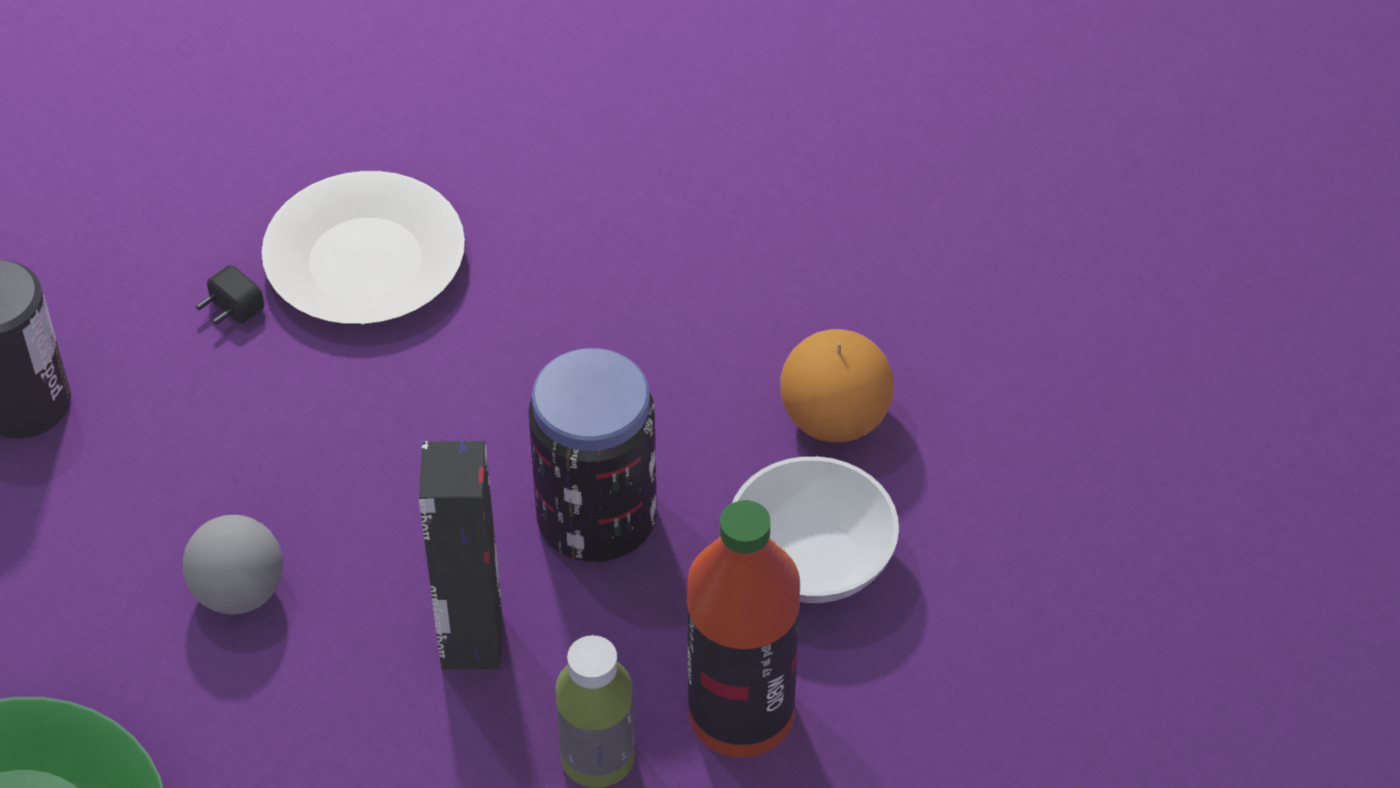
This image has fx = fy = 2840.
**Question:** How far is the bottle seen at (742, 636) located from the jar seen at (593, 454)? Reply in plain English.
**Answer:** Straight-line distance, the bottle seen at (742, 636) to the jar seen at (593, 454): 0.18 meters.

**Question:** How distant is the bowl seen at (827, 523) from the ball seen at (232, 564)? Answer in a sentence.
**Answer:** The real-world distance between the ball seen at (232, 564) and the bowl seen at (827, 523) is approximately 0.40 meters.

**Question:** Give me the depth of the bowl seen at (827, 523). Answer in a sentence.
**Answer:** The bowl seen at (827, 523) sits 1.94 meters from the camera.

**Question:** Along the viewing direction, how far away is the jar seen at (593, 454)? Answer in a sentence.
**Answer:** Relative to the camera, the jar seen at (593, 454) sits at a depth of 1.82 meters.

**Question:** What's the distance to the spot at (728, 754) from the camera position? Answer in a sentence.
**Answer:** The camera sees the spot at (728, 754) at a depth of 1.83 meters.

